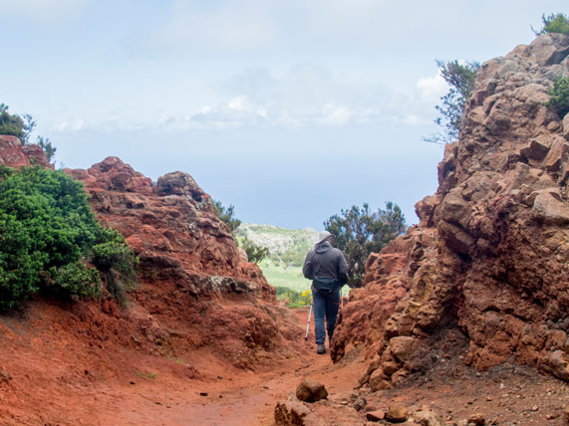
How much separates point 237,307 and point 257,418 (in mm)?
8017

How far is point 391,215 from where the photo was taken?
90.7ft

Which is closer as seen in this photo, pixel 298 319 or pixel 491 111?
pixel 491 111

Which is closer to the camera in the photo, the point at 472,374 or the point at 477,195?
the point at 472,374

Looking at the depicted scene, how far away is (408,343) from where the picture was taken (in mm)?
10343

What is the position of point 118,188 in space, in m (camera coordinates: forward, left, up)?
(20.95, 6.00, 0.87)

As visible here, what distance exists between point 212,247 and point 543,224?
12.2 m

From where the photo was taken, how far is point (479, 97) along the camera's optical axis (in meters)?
14.2

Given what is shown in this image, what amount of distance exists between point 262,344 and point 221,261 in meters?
3.62

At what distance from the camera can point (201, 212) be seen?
69.2 feet

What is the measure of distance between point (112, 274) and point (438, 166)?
9037 millimetres

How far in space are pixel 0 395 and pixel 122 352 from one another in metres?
5.94

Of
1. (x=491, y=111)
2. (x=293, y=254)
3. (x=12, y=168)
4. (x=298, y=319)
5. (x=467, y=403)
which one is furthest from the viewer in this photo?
(x=293, y=254)

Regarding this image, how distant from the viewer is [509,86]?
13.3m

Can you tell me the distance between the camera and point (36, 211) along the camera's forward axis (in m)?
13.9

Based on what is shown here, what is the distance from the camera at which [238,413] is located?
10.8 m

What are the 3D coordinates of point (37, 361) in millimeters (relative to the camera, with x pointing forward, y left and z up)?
(10945, 4628, -2789)

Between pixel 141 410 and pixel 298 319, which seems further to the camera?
pixel 298 319

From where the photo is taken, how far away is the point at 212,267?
1919 cm

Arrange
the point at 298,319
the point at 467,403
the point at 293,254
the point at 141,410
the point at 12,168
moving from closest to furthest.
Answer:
1. the point at 467,403
2. the point at 141,410
3. the point at 12,168
4. the point at 298,319
5. the point at 293,254

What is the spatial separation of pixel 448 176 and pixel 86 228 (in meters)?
8.95

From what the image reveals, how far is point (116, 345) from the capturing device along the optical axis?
46.2 feet

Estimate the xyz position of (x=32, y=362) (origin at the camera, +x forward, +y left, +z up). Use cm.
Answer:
(1067, 461, -274)
